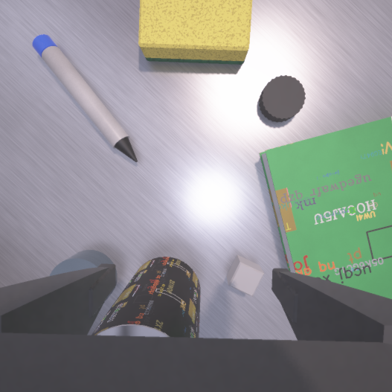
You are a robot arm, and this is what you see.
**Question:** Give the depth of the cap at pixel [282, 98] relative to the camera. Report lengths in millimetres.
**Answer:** 221 millimetres

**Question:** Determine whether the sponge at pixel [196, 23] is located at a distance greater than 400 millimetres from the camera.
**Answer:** No

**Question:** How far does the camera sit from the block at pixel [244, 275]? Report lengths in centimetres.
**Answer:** 22.5 centimetres

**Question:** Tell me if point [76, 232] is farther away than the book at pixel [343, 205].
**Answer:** Yes

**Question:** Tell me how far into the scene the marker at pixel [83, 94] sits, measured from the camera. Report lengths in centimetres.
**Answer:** 22.4 centimetres

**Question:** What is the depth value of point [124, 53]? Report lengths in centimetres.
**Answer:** 23.7 centimetres

